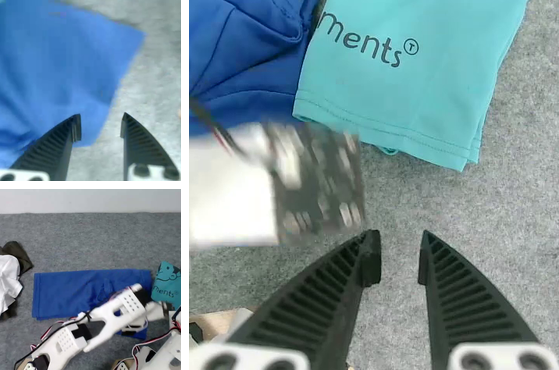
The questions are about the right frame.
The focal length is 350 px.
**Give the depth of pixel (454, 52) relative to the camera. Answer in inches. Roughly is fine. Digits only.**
10

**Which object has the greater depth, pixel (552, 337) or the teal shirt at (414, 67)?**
pixel (552, 337)

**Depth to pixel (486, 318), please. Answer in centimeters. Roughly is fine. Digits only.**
9

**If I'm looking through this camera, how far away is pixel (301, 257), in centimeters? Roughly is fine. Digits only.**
26

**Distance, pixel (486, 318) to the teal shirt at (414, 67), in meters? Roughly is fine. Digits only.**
0.20

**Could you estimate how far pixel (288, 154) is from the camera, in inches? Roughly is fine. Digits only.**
5

